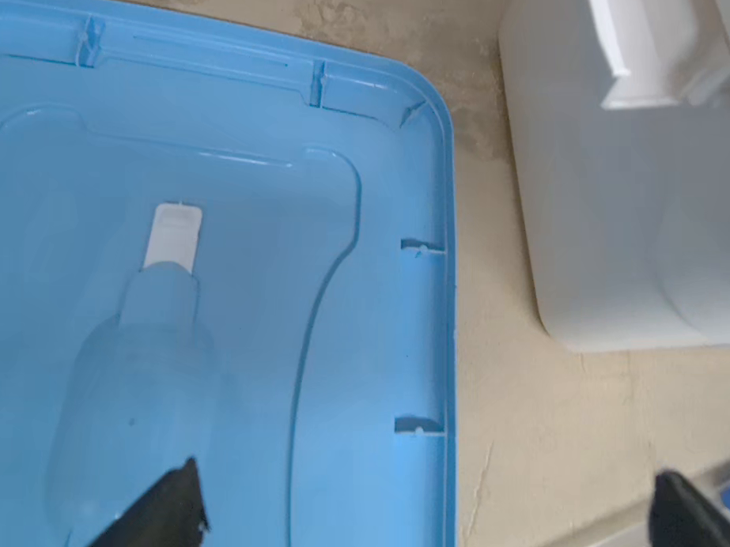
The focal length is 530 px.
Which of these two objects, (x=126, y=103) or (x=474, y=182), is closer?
(x=126, y=103)

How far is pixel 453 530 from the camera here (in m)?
0.22

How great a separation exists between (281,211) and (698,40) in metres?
0.18

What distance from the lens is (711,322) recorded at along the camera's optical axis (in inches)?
5.95

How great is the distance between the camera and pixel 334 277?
9.62 inches

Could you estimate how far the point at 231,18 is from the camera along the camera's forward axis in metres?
0.27

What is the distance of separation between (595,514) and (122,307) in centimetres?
22.0

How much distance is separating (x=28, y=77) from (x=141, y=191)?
0.07 metres

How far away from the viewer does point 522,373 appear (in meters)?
0.26

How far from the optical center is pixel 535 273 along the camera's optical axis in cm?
25.8

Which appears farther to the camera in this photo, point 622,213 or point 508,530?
point 508,530

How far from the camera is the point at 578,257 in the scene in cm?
21.3

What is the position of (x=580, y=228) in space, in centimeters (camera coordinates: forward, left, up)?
(21.0, -8.9, 1.8)

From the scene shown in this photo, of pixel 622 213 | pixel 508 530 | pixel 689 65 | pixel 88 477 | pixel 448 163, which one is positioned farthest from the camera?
pixel 448 163

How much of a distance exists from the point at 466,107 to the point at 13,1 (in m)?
0.22

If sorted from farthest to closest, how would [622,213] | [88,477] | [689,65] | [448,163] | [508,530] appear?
1. [448,163]
2. [508,530]
3. [88,477]
4. [622,213]
5. [689,65]

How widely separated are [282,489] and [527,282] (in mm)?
141

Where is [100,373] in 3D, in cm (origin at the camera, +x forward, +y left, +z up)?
(22.2, 9.9, -3.3)

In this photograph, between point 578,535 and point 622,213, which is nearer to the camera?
point 622,213

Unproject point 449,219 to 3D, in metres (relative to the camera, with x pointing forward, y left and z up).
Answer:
(0.252, -0.041, 0.026)

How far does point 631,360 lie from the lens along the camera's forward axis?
266 mm

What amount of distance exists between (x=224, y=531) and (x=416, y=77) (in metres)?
0.20

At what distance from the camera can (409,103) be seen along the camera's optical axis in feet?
0.90
